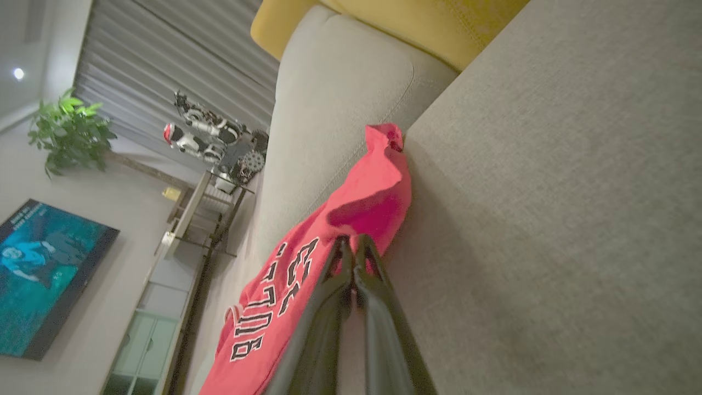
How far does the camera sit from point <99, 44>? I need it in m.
2.719 metres, roughly.
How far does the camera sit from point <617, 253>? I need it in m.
0.116 metres, roughly.
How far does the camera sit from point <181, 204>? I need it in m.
2.710 metres, roughly.
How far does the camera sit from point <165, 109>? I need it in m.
3.224 metres, roughly.
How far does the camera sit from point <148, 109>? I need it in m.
3.200 metres, roughly.
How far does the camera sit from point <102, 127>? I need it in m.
2.554 metres, roughly.
